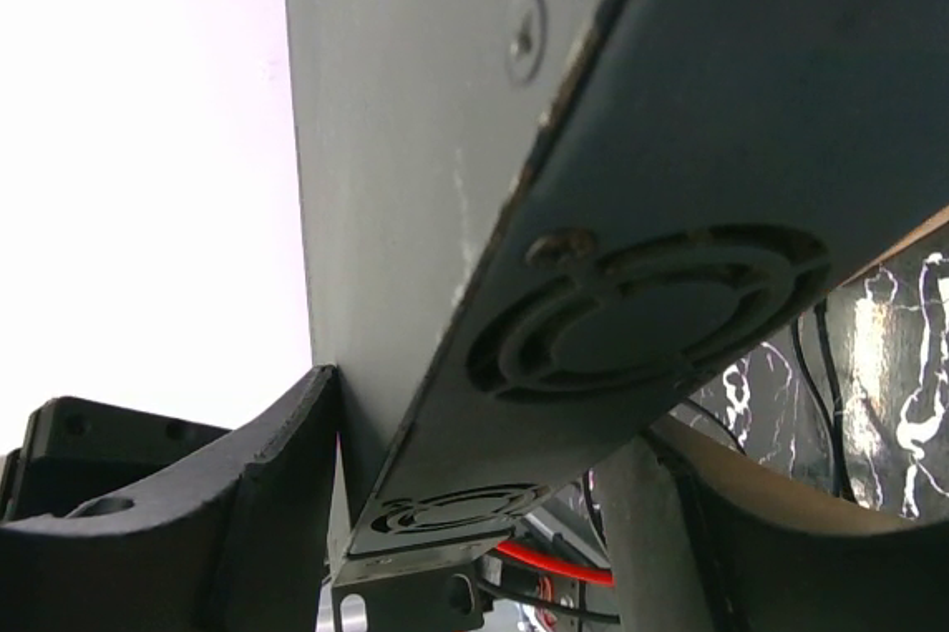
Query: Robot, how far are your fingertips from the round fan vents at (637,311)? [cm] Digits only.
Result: 8.9
